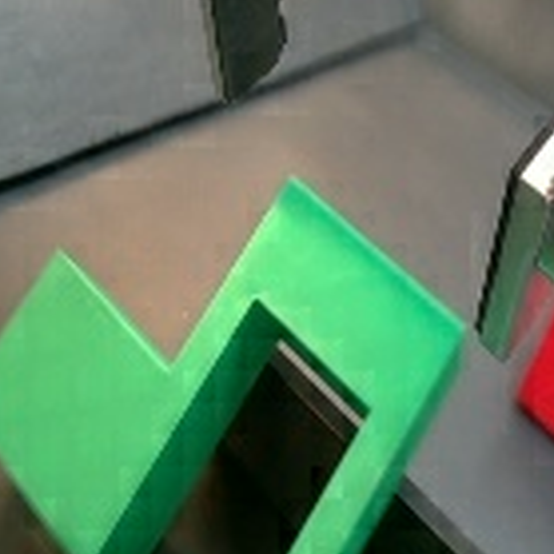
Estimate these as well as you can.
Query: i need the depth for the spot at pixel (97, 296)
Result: 18.8 centimetres
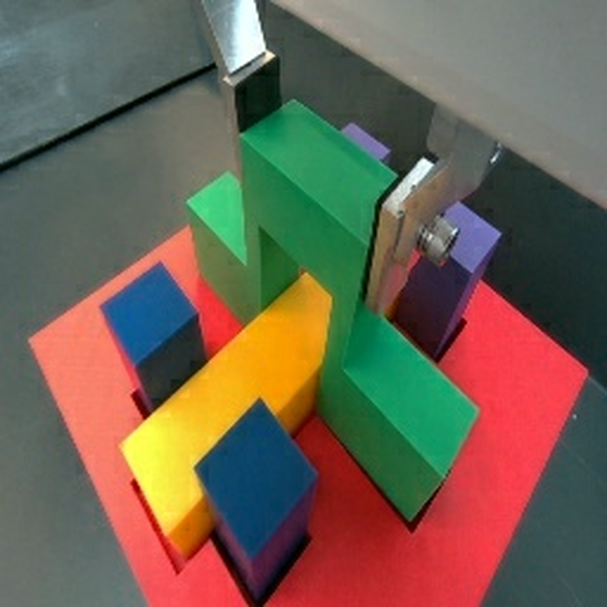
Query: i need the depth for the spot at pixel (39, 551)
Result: 20.6 centimetres
